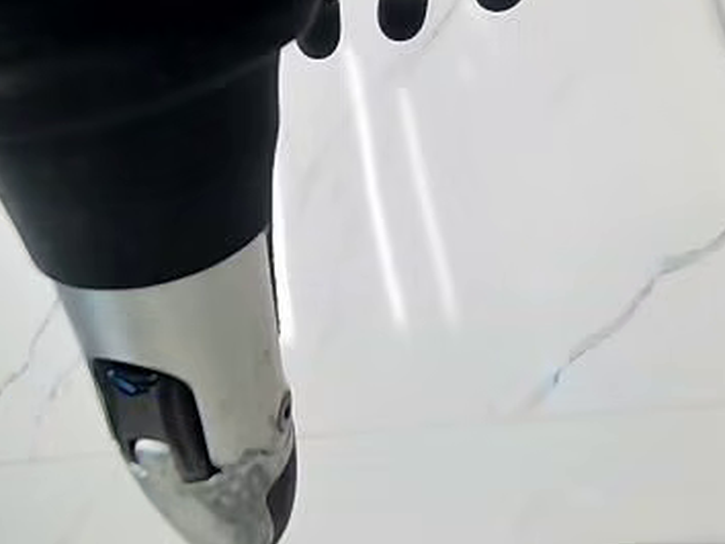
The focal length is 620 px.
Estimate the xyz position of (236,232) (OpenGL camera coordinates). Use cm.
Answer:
(-1.3, 0.4, -6.3)

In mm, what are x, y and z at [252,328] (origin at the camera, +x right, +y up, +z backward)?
(-13, -6, -71)

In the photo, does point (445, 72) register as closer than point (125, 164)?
No

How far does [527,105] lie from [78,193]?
2.591 feet

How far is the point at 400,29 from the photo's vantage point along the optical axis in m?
0.21

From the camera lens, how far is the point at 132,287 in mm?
61

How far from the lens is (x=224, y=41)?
0.05 m

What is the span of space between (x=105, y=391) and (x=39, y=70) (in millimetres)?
39

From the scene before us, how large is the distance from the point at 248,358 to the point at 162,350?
0.01 metres

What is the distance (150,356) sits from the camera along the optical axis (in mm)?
66

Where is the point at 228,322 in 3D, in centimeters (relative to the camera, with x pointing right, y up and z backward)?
(-1.5, -0.6, -6.8)

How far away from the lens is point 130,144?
0.170 feet

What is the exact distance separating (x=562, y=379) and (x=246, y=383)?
0.73 meters

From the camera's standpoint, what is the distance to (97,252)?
0.190 feet

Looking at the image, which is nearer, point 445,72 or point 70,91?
point 70,91

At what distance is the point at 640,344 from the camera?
0.74 m

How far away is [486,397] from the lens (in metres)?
0.78

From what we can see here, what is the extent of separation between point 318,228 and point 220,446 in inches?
31.66

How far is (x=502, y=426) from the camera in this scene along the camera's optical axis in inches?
30.48

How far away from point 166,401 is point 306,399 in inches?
32.06
